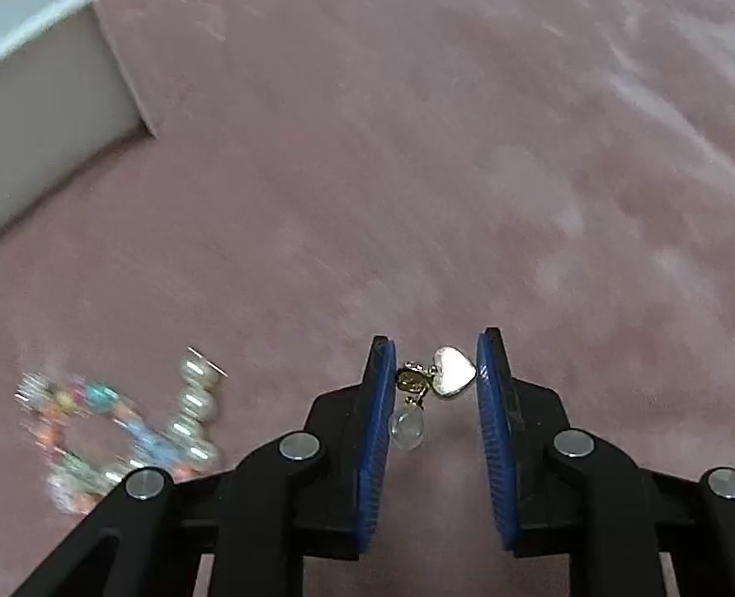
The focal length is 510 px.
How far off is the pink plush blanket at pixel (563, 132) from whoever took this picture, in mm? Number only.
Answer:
221
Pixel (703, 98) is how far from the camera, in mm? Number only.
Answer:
223
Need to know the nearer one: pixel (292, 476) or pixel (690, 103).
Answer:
pixel (292, 476)
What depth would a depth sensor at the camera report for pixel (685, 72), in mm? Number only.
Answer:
238
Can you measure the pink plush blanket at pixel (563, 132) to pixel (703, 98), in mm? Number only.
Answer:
99
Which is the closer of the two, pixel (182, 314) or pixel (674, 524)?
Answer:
pixel (674, 524)
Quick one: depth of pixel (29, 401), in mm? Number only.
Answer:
187
